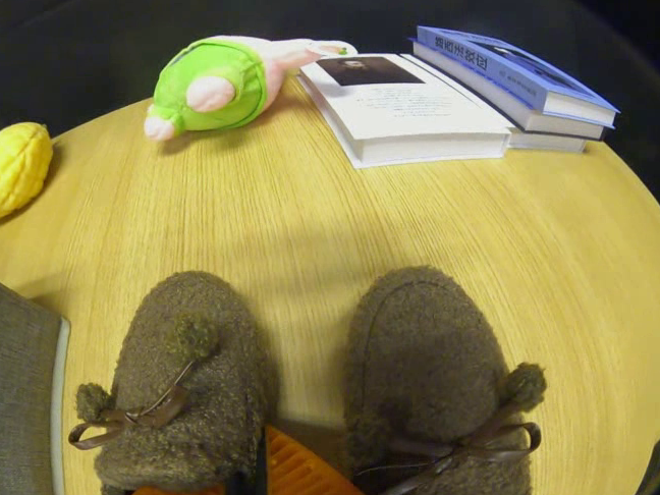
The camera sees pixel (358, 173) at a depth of 28.5 centimeters.
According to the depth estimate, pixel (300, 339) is 20.1 centimeters from the camera.
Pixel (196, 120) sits 29.8 centimeters from the camera.
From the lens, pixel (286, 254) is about 24.0 centimeters away.
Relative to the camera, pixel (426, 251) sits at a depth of 23.5 centimeters.
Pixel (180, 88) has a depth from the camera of 26.2 centimeters.
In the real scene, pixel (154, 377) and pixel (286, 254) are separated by 14.8 centimeters, point to point.
